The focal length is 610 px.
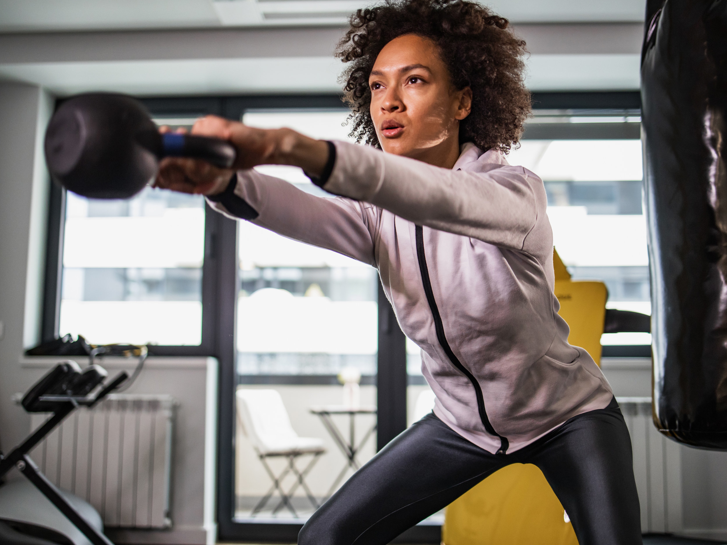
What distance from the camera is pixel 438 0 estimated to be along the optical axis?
141 cm

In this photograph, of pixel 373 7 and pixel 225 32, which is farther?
pixel 225 32

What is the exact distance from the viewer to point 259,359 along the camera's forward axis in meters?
4.52

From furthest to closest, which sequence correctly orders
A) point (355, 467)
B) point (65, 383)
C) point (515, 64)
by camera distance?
point (355, 467) → point (65, 383) → point (515, 64)

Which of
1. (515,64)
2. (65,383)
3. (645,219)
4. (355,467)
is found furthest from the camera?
(355,467)

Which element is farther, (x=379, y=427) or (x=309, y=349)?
(x=309, y=349)

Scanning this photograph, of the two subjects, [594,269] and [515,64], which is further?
[594,269]

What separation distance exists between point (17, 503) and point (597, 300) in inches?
96.5

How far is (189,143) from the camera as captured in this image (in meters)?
0.59

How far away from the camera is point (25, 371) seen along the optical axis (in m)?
3.19

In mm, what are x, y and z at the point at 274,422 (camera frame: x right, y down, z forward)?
(-618, 1040, 4201)

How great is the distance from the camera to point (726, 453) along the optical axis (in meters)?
3.20

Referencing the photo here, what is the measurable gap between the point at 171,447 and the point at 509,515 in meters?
1.73

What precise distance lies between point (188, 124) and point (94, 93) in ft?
10.5

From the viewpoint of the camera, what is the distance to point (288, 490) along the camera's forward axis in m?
4.25

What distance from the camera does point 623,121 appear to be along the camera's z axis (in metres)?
3.48

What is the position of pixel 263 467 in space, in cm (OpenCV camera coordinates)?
(-70, 137, 427)

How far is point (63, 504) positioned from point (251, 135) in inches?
84.9

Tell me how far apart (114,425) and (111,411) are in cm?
7

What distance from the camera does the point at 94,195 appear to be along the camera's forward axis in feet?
2.02

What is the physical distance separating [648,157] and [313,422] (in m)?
3.88

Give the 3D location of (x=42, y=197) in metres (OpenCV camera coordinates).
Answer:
(-1.81, -0.42, 3.40)

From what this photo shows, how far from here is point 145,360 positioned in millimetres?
3159
